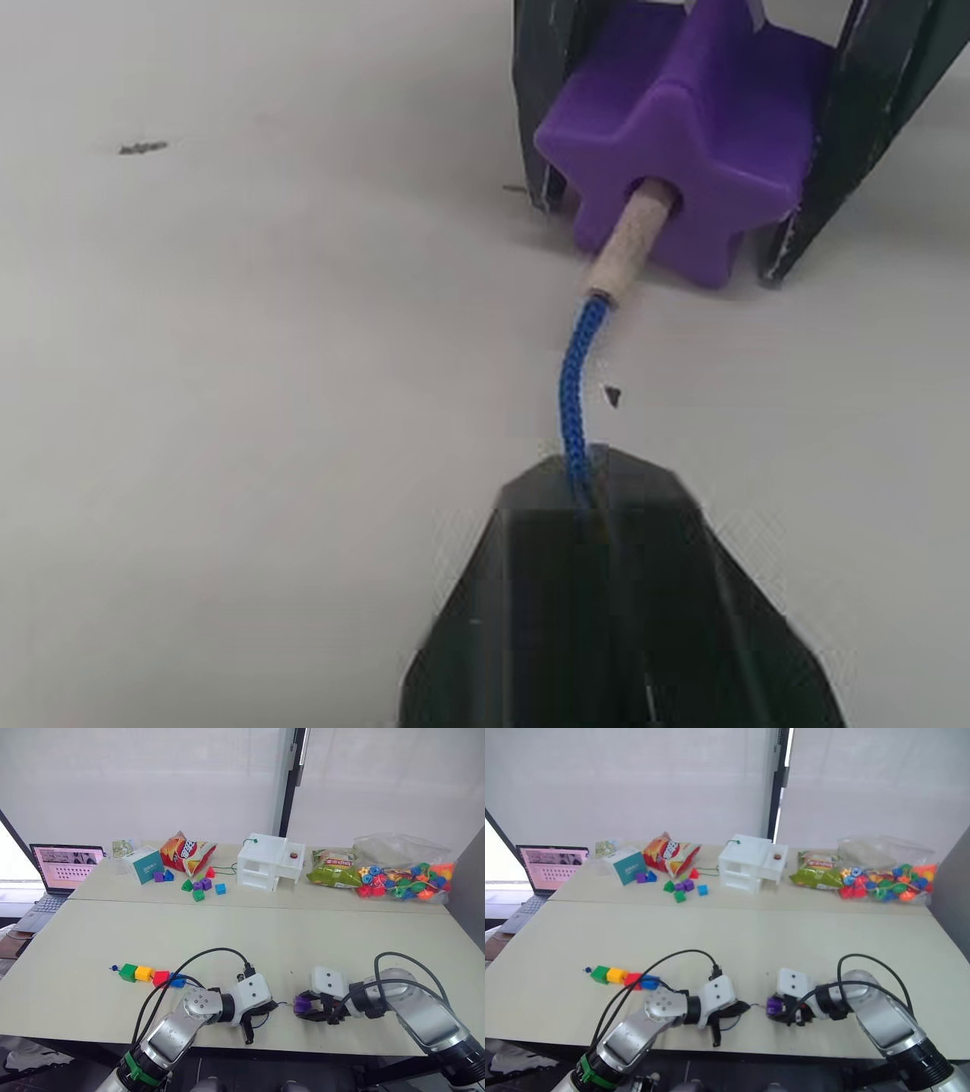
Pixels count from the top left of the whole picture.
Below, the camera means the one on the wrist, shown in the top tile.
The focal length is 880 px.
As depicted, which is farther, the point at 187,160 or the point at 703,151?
the point at 187,160

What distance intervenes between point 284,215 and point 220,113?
0.03 m

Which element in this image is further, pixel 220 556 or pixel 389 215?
pixel 389 215

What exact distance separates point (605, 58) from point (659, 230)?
0.95 inches

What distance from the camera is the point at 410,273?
0.412 feet

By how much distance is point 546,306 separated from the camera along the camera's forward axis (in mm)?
121

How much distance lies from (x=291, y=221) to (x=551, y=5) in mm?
48

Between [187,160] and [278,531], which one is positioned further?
[187,160]

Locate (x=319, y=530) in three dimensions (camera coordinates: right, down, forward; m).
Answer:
(-0.019, 0.019, 0.102)

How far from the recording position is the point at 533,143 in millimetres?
124

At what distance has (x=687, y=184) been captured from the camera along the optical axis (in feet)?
0.35

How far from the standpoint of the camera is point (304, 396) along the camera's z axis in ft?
0.37

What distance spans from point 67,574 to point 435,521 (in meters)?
0.04

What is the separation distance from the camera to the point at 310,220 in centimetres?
13.3

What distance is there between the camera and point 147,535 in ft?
0.34

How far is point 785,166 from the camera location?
10.5 centimetres

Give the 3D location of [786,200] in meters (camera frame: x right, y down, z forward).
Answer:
(0.036, -0.019, 0.103)
